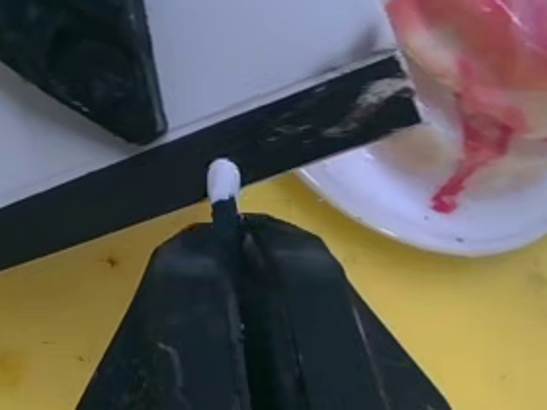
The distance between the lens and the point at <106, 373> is 7 cm.
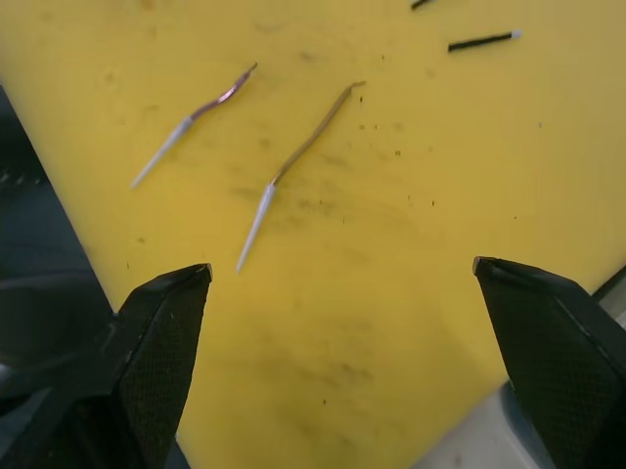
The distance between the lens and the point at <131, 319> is 7 cm.
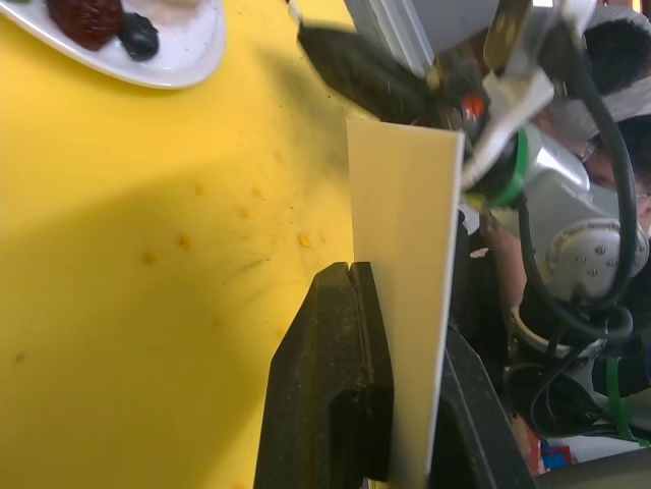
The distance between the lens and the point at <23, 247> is 10 cm.
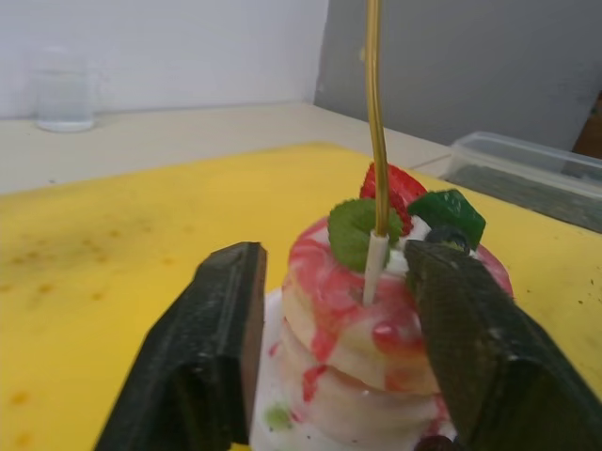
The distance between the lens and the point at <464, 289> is 7 cm.
